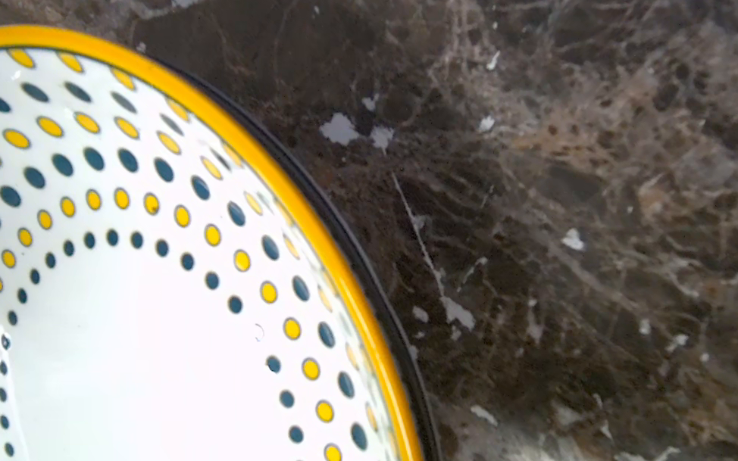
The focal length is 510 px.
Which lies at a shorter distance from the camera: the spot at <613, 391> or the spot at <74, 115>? Between the spot at <613, 391> and the spot at <74, 115>, the one more in the foreground is the spot at <613, 391>.
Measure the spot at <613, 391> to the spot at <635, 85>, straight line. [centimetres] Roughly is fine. Between the spot at <613, 391> and the spot at <635, 85>, the distance is 7 centimeters.
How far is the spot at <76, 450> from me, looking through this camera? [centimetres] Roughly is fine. The spot at <76, 450> lies at roughly 18 centimeters from the camera.
